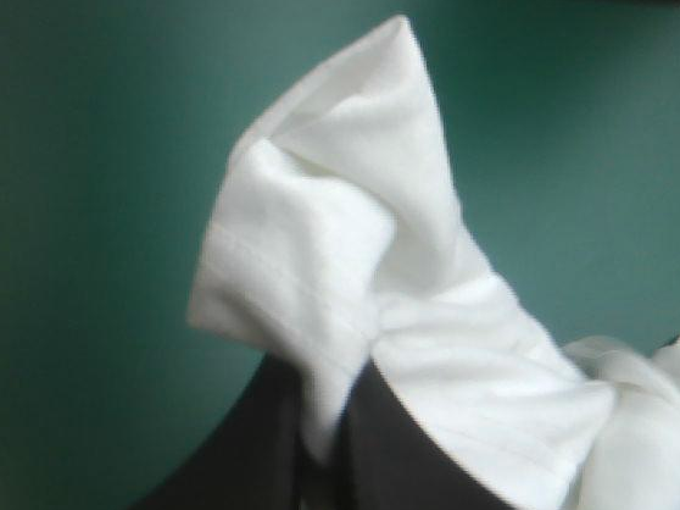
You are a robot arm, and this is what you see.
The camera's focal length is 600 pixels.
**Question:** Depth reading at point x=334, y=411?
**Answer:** The distance from the camera to point x=334, y=411 is 3.8 inches.

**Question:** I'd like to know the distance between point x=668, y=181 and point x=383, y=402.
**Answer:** Measured point to point, point x=668, y=181 and point x=383, y=402 are 22.5 inches apart.

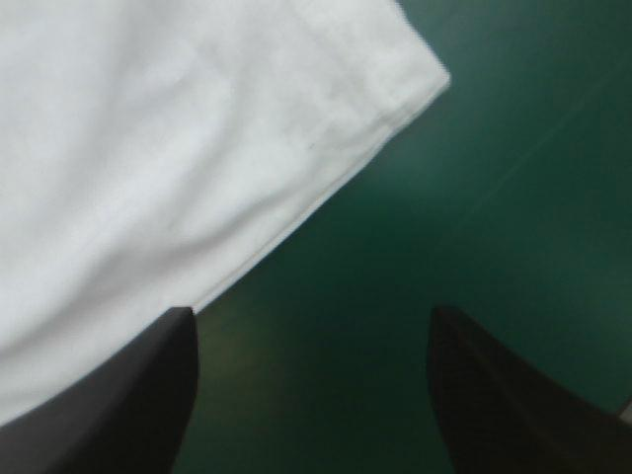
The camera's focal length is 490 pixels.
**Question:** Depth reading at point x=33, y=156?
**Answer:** The distance from the camera to point x=33, y=156 is 6.3 inches.

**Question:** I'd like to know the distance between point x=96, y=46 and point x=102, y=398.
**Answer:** Measured point to point, point x=96, y=46 and point x=102, y=398 are 4.5 inches apart.

